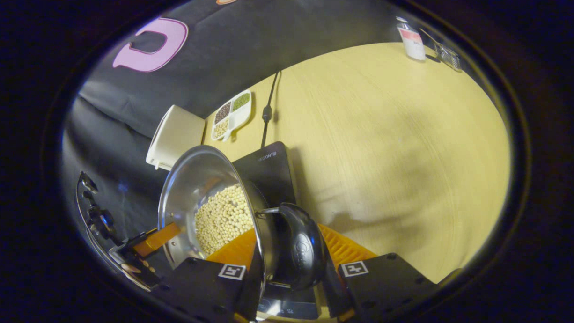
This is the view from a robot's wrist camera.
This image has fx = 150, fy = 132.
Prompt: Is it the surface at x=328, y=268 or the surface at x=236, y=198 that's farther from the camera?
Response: surface at x=236, y=198

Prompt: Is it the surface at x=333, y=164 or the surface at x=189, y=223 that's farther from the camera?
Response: surface at x=189, y=223

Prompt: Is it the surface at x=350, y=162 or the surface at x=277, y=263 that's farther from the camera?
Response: surface at x=350, y=162

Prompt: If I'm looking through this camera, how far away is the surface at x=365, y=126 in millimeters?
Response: 176

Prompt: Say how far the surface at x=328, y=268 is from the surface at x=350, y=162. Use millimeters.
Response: 137

